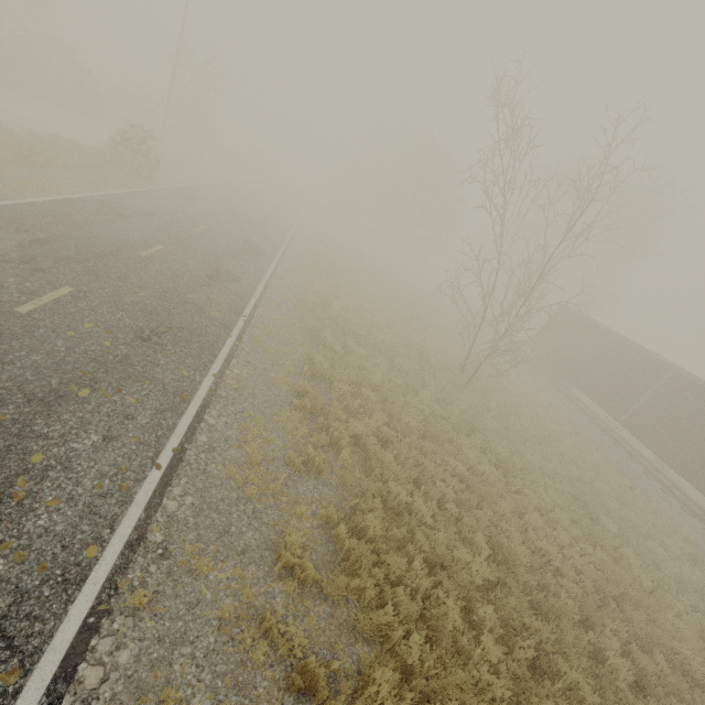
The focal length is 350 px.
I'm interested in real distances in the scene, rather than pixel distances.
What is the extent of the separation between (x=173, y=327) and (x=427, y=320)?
691 inches

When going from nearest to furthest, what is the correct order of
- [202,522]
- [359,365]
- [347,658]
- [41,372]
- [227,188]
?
[347,658] → [202,522] → [41,372] → [359,365] → [227,188]

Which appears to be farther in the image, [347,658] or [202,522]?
[202,522]

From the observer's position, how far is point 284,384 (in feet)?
31.0

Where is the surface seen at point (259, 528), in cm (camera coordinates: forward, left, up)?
(574, 152, -286)

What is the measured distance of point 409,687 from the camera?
4.93 metres

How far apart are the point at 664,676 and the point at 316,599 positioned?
25.3 ft

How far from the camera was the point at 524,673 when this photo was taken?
19.5ft

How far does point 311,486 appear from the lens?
7023 millimetres

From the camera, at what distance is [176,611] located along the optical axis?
4.31m

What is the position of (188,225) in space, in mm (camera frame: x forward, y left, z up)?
(16000, 7425, 5775)

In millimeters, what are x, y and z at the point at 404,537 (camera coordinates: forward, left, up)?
(7246, -1076, -3793)

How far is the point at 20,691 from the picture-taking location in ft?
10.3

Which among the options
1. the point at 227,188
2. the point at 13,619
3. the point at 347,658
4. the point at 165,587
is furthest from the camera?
the point at 227,188

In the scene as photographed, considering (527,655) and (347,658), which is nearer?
(347,658)

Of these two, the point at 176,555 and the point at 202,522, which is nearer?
the point at 176,555

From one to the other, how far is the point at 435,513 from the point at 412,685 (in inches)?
138

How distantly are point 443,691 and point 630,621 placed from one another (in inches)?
247

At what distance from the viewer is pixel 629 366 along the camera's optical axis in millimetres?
19406

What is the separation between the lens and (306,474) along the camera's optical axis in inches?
285

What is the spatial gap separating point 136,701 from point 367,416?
6.69m

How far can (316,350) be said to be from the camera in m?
12.3
